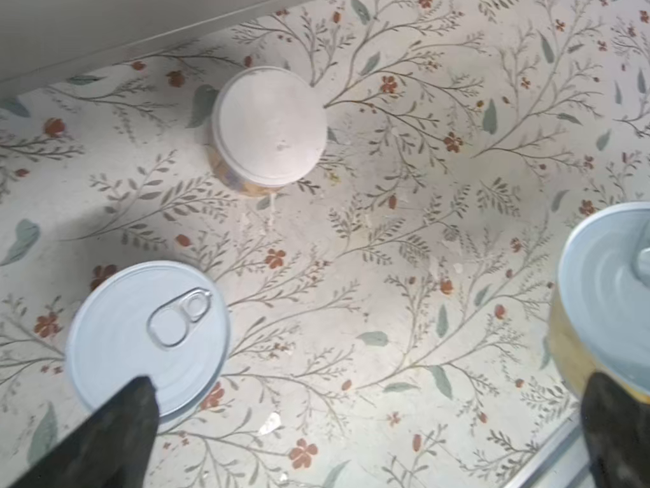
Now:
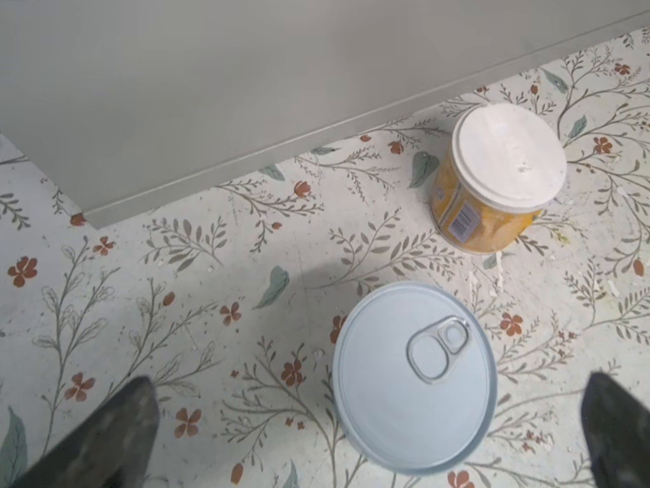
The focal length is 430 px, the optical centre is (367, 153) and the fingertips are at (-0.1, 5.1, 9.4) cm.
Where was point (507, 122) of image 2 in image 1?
[274, 92]
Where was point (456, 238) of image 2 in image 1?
[230, 186]
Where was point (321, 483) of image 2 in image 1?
[80, 414]
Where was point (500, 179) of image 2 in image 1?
[256, 158]
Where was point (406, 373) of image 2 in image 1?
[145, 343]
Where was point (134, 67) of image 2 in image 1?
out of view
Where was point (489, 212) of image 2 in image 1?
[249, 182]
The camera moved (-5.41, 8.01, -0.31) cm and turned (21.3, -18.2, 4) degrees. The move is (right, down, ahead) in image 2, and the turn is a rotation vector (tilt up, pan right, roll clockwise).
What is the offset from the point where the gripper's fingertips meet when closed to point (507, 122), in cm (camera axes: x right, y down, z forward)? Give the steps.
Same point in image 1: (274, 92)
Lens distortion: small
Without the rotation = (274, 92) rotated by (-21.3, 18.2, -4) degrees = (415, 257)
Parallax in y = 257 - 122 = 135 px
Pixels from centre = 257 - 153 = 104 px
Depth = (focal length · move down - pixels from centre · move ahead) / parallax = (430 · 8.01 - 104 · (-0.31)) / 135 = (3444.3 - (-32.24)) / 135 = 3476.54 / 135 = 25.8 cm
Right of the camera ≈ 8.3 cm
Down from the camera ≈ -1.7 cm
Offset = (right, down, depth) - fingertips = (8.3, -1.7, 25.8) - (-0.1, 5.1, 9.4) = (8.4, -6.8, 16.4) cm
Between the fingers? no
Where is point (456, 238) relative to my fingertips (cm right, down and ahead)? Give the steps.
Same point in image 1: (230, 186)
Lens distortion: small
Without the rotation = (230, 186) rotated by (-21.3, 18.2, -4) degrees = (374, 360)
Parallax in y = 360 - 238 = 122 px
Pixels from centre = 360 - 153 = 207 px
Depth = (focal length · move down - pixels from centre · move ahead) / parallax = (430 · 8.01 - 207 · (-0.31)) / 122 = (3444.3 - (-64.17)) / 122 = 3508.47 / 122 = 28.8 cm
Right of the camera ≈ 6.0 cm
Down from the camera ≈ 5.3 cm
Offset = (right, down, depth) - fingertips = (6.0, 5.3, 28.8) - (-0.1, 5.1, 9.4) = (6.1, 0.2, 19.4) cm
Between the fingers? no
